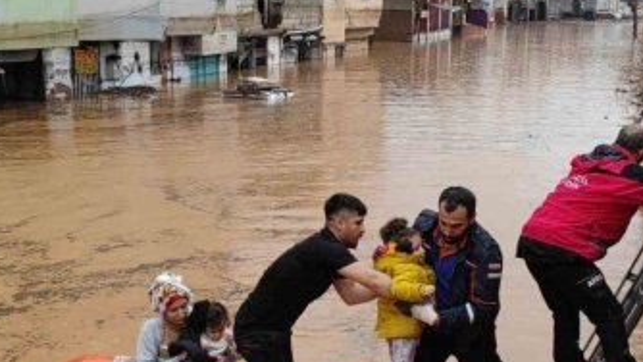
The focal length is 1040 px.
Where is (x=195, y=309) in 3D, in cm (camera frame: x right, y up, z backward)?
(-69, -71, -575)

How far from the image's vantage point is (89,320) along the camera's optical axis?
29.6 feet

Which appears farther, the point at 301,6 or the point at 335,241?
the point at 301,6

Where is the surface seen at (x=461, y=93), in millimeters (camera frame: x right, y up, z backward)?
(3943, 2459, -29355)

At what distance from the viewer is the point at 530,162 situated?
56.7 ft

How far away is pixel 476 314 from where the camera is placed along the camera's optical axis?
16.9 feet

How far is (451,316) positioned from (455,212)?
0.53 m

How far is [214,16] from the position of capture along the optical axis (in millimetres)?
31012

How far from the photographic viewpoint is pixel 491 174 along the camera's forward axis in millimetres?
16186

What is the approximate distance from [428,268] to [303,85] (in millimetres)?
25490

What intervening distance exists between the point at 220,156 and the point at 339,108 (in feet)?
26.1

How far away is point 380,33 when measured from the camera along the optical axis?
54378mm

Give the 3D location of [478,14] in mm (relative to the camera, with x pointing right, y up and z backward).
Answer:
(10493, 11063, -69756)

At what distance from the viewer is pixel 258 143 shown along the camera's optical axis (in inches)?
758

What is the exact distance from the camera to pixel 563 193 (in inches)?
205

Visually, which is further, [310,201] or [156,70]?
[156,70]

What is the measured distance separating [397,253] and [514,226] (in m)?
7.60

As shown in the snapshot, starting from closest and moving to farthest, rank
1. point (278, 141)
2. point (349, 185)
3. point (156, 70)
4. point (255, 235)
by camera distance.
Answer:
point (255, 235) → point (349, 185) → point (278, 141) → point (156, 70)

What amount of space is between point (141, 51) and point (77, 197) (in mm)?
13995

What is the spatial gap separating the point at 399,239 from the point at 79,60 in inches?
841

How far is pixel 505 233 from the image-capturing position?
12.3 meters

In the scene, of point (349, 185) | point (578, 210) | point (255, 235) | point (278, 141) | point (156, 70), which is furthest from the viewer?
point (156, 70)

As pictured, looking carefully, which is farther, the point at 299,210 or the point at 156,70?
the point at 156,70
